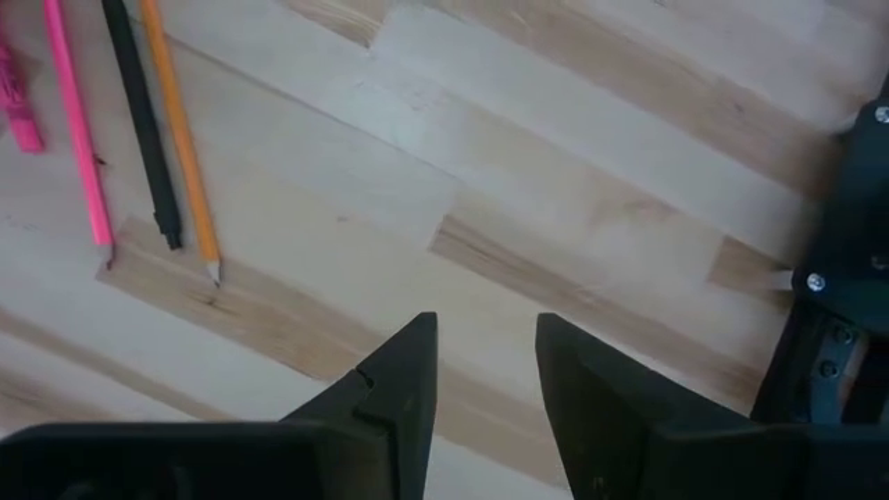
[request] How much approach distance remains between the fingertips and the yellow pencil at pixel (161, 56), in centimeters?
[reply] 16.7 centimeters.
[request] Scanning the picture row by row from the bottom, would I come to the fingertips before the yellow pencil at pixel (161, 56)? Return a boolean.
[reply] True.
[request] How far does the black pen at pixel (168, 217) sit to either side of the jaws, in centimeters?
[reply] Left: 15.8 centimeters.
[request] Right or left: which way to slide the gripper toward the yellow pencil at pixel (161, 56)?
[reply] Left.
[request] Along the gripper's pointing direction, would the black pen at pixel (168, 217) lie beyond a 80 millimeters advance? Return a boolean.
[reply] True
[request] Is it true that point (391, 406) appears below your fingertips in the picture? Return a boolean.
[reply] True.
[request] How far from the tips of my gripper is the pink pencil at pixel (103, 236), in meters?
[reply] 0.230 meters.
